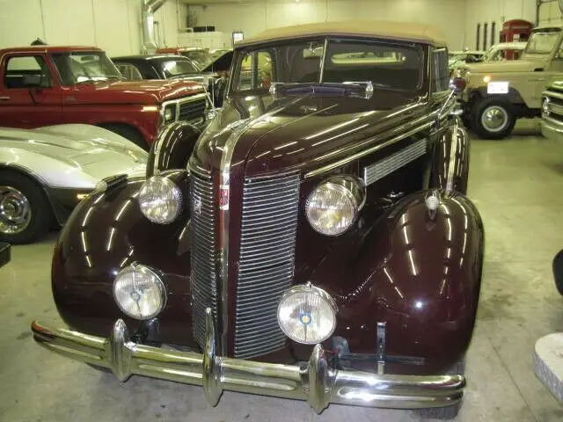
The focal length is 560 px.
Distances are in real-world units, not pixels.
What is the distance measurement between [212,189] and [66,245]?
985 mm

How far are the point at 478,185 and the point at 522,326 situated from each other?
3.99 m

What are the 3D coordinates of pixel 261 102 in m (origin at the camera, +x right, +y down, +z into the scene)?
(-0.13, -0.70, 3.58)

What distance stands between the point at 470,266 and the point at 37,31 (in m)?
13.4

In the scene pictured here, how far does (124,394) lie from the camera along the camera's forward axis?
3.11 m

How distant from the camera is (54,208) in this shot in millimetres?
5195

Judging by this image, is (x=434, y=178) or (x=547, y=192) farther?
(x=547, y=192)

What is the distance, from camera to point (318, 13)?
2638 centimetres

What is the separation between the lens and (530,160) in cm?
898

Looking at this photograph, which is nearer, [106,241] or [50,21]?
[106,241]

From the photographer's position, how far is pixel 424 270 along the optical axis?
7.87ft

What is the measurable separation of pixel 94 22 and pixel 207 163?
1546cm

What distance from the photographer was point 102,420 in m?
2.88

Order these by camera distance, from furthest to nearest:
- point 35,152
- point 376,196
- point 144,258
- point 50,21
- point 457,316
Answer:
point 50,21, point 35,152, point 376,196, point 144,258, point 457,316

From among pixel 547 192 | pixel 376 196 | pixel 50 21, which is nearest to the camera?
pixel 376 196

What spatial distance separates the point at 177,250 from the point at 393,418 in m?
1.40

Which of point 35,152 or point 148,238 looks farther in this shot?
point 35,152

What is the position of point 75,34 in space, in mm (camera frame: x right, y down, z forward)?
(-5595, -4784, 15109)

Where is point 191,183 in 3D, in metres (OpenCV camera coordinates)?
(-0.44, -0.13, 2.71)

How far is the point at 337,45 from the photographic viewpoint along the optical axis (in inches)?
149

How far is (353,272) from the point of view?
2520 millimetres

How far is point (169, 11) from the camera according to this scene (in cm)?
2312

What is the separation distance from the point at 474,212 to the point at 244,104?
165 cm
